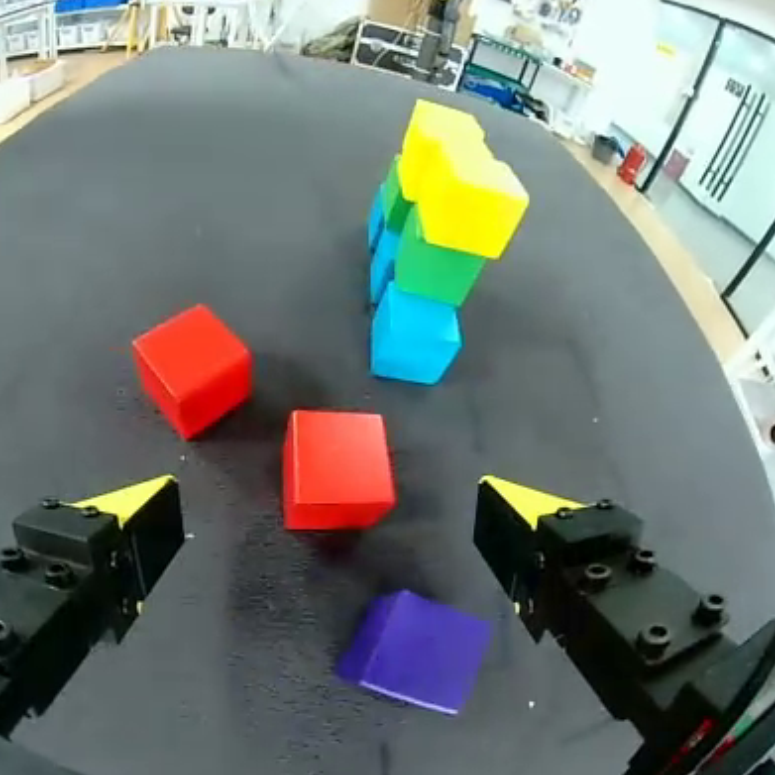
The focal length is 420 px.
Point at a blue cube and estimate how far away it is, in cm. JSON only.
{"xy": [417, 339], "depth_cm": 16.5}
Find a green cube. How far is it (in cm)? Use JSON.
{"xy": [435, 272], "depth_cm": 15.6}
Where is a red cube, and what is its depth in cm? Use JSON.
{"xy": [193, 361], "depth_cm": 12.8}
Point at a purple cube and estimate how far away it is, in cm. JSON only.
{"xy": [417, 649], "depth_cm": 8.3}
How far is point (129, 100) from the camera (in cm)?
33.8
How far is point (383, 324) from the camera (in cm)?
17.4
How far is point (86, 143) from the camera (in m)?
0.26
